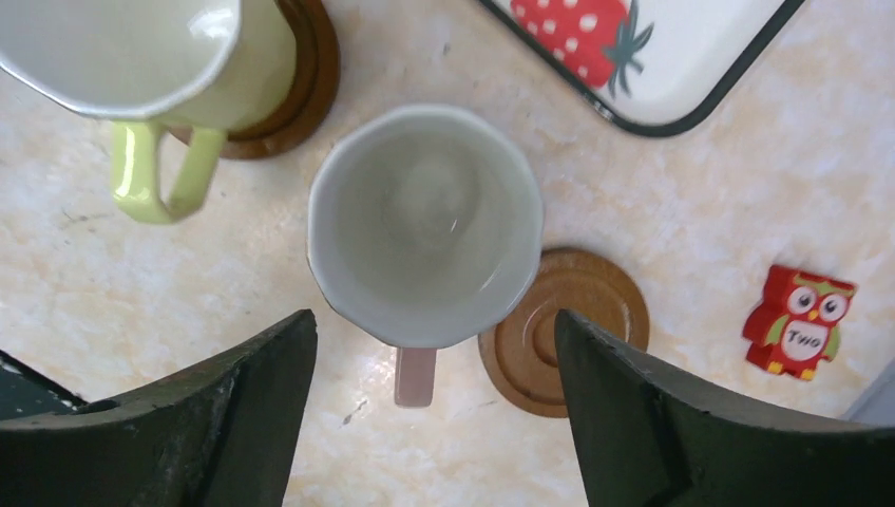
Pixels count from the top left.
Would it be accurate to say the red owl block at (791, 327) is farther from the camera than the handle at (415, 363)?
Yes.
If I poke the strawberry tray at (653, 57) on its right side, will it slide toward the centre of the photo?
Yes.
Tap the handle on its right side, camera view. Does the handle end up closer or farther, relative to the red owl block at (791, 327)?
Farther.
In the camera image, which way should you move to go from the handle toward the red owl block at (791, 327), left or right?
Right.
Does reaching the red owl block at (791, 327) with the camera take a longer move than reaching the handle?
Yes.
